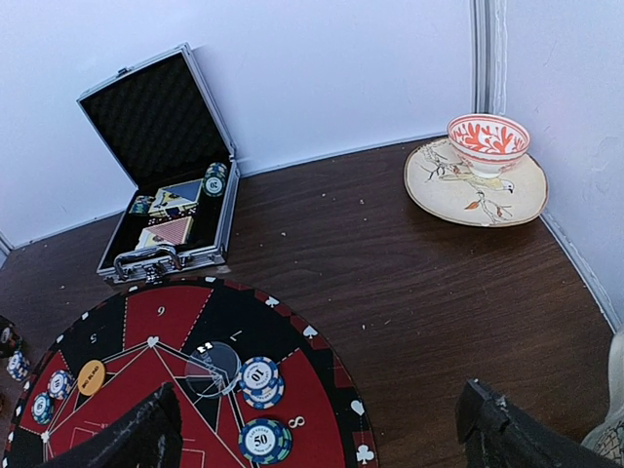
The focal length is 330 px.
Input: How far does the spot at pixel [273, 455] sit from the spot at pixel [396, 96]? (Unit: inches) Answer in a sentence.
Output: My estimate is 20.4 in.
Input: Depth to the spot at pixel [447, 167], please. (Unit: inches) Tell me briefly.
Output: 17.4 in, roughly.
Input: Judge whether the spot at pixel [273, 455] lies more than 4.8 in away from the camera.
Output: yes
Input: the spot at pixel [329, 390] further than 7.3 in from cam
Output: yes
Input: What is the depth value of the spot at pixel [184, 248]? (Unit: inches) Tell me briefly.
Output: Looks like 15.9 in.
Input: Find the depth of the spot at pixel [348, 45]. (Unit: inches) Tell me briefly.
Output: Maybe 17.4 in.
